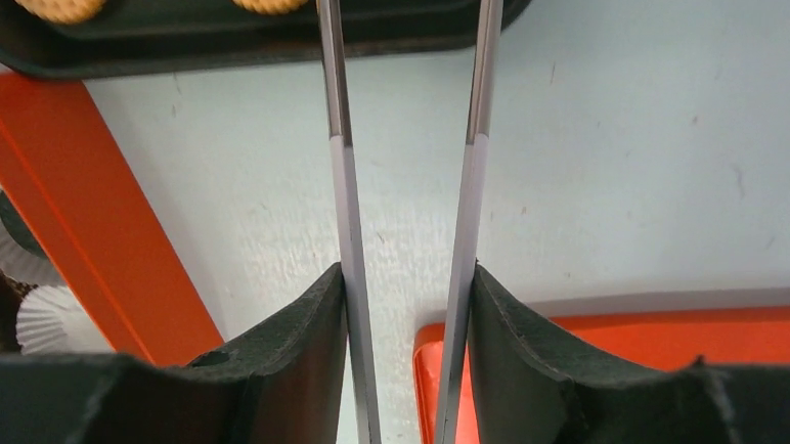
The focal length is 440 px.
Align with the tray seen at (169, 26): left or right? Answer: Left, as far as I can tell.
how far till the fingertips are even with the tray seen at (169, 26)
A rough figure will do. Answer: Something like 11 centimeters.
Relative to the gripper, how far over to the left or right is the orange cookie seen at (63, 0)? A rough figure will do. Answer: It's 15 centimeters to the left.
